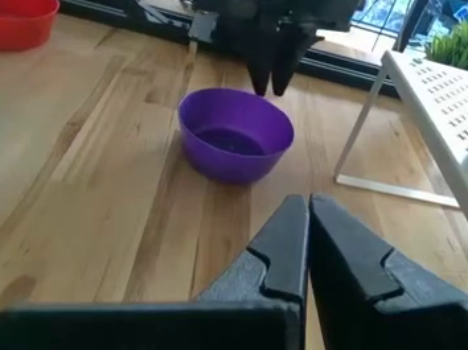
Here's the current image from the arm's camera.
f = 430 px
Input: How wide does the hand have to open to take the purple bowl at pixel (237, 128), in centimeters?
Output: 11.4 cm
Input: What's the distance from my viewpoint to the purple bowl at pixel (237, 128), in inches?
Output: 19.0 in
